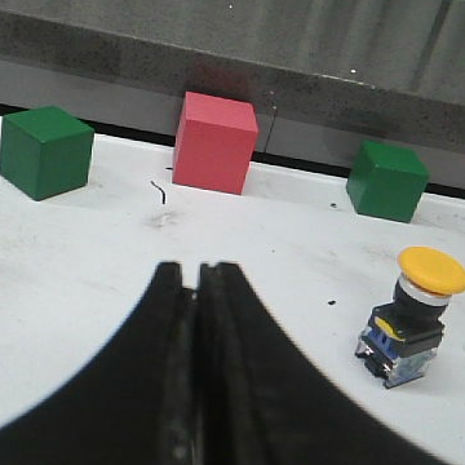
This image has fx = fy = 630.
Q1. Is the green cube seen at (44, 144) small enough across to fit a 100 mm opening? Return a boolean.
A1. True

Q2. Which of the yellow cap seen at (429, 269) and the green cube seen at (44, 144) is the camera farther from?
A2. The green cube

Q3. Estimate the distance that separates the green cube seen at (44, 144) and the yellow cap seen at (429, 269).
A3. Around 259 mm

